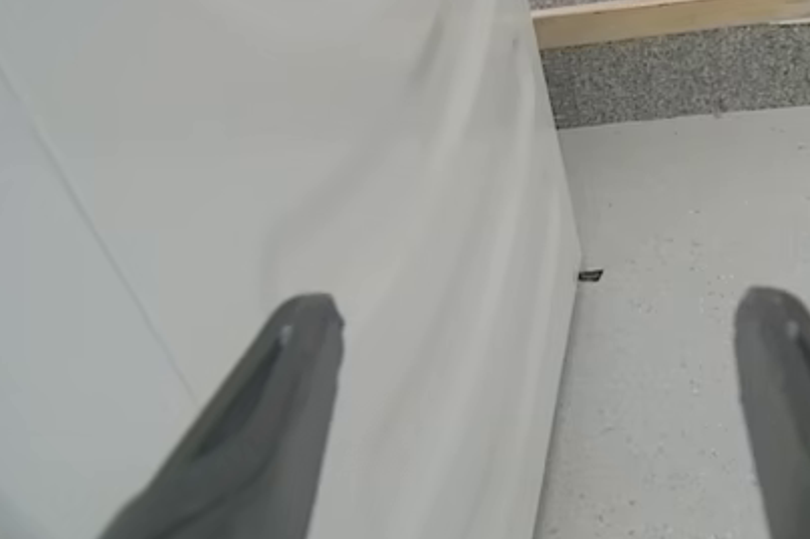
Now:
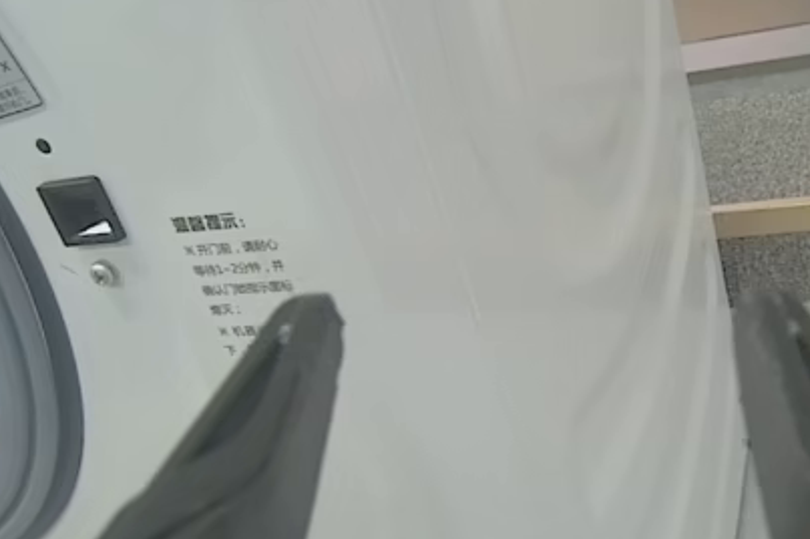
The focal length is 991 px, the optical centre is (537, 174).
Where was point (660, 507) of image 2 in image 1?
[438, 363]
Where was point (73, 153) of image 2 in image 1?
out of view
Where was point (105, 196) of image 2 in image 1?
out of view
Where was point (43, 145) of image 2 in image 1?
out of view
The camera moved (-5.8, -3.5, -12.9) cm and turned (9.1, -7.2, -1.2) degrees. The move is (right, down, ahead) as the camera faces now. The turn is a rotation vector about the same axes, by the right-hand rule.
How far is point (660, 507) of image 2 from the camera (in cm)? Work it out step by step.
Match in image 1: (438, 363)
Lens distortion: small
With the camera's turn undone = (438, 363) rotated by (-9.1, 7.2, 1.2) degrees = (556, 531)
Disparity in x = 556 - 660 = -104 px
Pixels from centre = 556 - 537 = 19 px
Depth = (focal length * move right - pixels from centre * move ahead) / disparity = (991 * (-5.8) - 19 * (-12.9)) / (-104) = (-5747.8 - (-245.1)) / (-104) = -5502.7 / (-104) = 52.9 cm
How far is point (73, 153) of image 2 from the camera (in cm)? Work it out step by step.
Match in image 1: out of view, so can't triangulate
Depth ~ 29.6 cm
